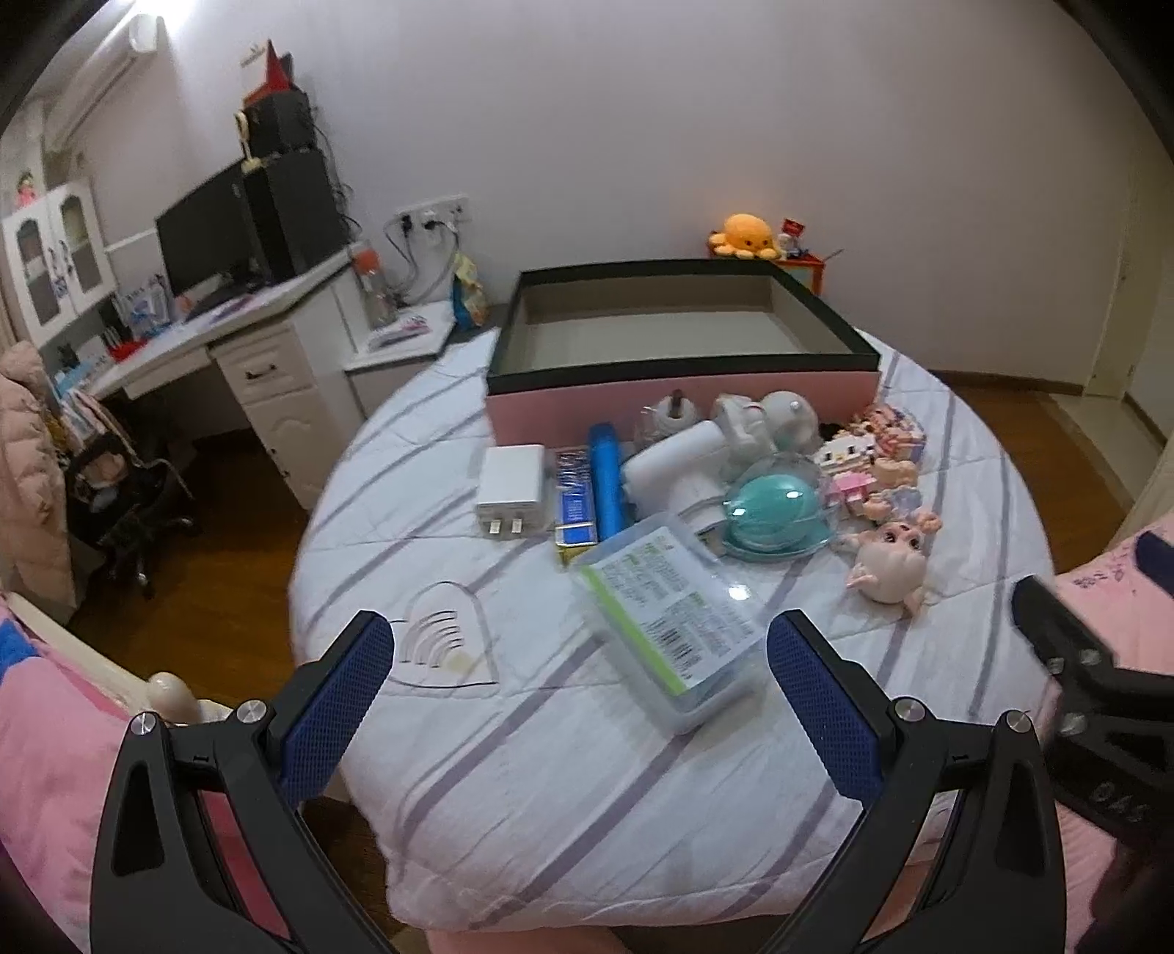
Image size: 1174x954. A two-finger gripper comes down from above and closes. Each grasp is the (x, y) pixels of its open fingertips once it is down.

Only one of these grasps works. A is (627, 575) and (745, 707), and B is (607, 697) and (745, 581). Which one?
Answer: B

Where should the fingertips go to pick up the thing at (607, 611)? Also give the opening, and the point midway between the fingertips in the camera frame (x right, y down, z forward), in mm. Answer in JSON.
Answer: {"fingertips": [[597, 671], [737, 579]], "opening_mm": 80, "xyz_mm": [43, 62, 191]}

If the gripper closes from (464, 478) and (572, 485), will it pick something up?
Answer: Yes

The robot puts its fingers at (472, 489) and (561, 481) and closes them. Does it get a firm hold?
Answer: Yes

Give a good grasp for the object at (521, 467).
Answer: [[468, 492], [565, 485]]

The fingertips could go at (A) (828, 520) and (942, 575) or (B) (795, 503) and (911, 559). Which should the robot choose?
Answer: A

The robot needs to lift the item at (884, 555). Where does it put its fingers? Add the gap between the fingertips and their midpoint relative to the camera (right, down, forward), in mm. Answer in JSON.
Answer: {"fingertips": [[835, 539], [939, 570]], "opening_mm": 67, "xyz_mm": [166, 38, 195]}

